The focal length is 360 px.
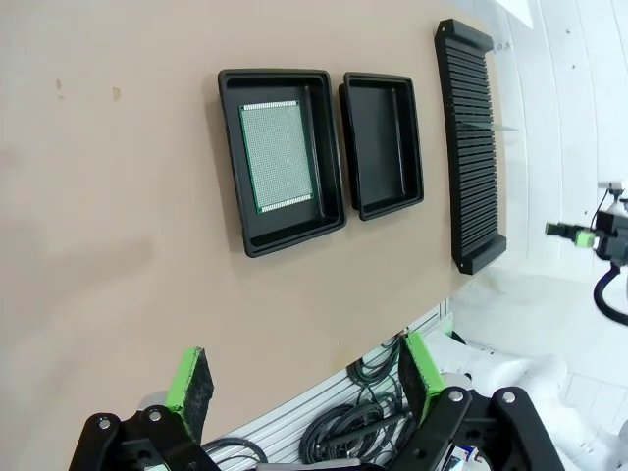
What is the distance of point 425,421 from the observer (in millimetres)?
85

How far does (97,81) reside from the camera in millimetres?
260

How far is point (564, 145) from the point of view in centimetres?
133.2

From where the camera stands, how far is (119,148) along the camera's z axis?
11.23 inches

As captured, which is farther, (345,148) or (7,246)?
(345,148)

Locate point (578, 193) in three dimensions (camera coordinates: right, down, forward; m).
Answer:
(1.252, -0.216, 1.332)

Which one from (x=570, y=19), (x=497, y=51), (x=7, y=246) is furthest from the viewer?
(x=497, y=51)

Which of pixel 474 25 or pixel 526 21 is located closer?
pixel 474 25

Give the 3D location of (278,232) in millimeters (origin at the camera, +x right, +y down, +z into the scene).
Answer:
(-39, -9, 399)

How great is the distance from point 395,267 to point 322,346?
0.570ft

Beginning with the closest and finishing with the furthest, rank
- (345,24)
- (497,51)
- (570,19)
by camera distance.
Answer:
(345,24) < (570,19) < (497,51)

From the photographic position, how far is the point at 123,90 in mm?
277

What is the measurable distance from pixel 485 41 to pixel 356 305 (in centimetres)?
58.4

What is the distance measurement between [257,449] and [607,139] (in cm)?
175.6

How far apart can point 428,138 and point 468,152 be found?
111mm

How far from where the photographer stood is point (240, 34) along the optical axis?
13.34 inches

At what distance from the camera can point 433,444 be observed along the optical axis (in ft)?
0.251

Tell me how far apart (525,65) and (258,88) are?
64.62 inches

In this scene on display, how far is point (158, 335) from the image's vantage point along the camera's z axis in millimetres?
330

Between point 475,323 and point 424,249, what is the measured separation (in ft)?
5.382

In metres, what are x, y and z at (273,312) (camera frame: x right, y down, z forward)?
(-0.047, 0.087, 0.415)

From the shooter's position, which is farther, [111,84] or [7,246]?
[111,84]

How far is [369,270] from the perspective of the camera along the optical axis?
1.674 ft
